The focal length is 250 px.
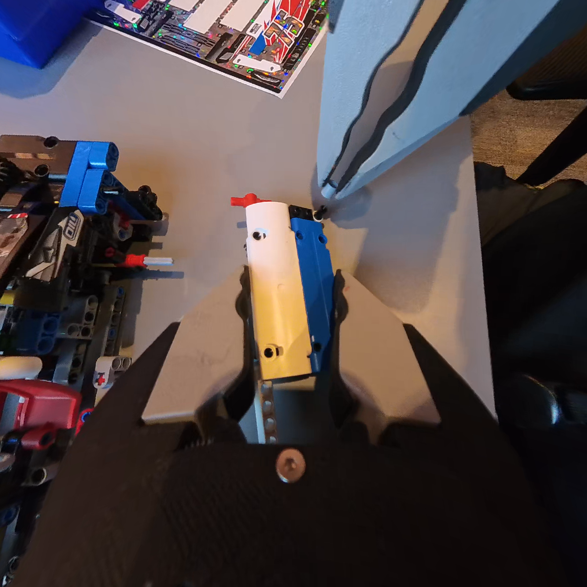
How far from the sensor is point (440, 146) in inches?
7.09

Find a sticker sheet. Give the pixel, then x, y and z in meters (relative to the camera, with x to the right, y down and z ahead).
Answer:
(222, 38), at (-0.059, -0.211, 0.203)

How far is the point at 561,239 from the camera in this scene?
0.565 feet

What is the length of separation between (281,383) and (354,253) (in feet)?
0.302

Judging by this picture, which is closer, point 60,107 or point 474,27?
point 474,27

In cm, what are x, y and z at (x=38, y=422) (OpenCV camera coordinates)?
(-11.7, 5.9, 11.3)

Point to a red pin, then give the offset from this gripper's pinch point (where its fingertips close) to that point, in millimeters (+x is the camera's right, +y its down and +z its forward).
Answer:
(246,200), offset (-27, -39, -8)

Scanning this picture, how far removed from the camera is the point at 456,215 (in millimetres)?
167

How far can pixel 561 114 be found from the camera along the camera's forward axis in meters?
1.035

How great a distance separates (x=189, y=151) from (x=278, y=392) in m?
0.176

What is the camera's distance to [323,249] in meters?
0.149

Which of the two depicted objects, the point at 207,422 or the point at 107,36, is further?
the point at 107,36

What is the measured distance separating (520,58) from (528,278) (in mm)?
139

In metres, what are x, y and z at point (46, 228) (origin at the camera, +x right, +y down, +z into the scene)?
(-0.097, -0.026, 0.096)

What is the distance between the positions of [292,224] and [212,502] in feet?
0.423

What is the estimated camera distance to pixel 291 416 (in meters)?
0.136

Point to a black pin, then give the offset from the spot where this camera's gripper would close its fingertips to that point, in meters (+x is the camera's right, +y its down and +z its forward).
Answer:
[321,211], offset (0.018, -0.037, 0.005)

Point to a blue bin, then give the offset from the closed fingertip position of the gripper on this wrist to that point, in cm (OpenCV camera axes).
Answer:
(35,28), offset (-18.1, -17.1, 2.1)

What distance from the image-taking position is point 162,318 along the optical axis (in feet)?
0.486

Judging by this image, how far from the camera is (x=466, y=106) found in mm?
99

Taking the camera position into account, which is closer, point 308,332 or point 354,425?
point 354,425
